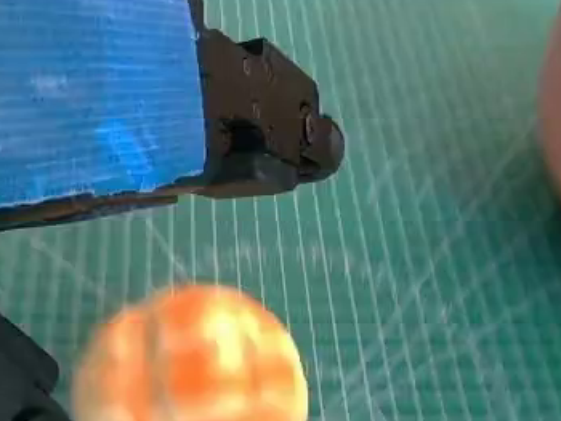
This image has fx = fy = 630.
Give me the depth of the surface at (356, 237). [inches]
That's 11 inches.
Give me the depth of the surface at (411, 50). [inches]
That's 15 inches.
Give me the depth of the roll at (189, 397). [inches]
That's 7 inches.
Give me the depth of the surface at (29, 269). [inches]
That's 10 inches.
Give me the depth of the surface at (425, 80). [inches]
That's 14 inches.
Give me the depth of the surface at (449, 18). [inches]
That's 16 inches.
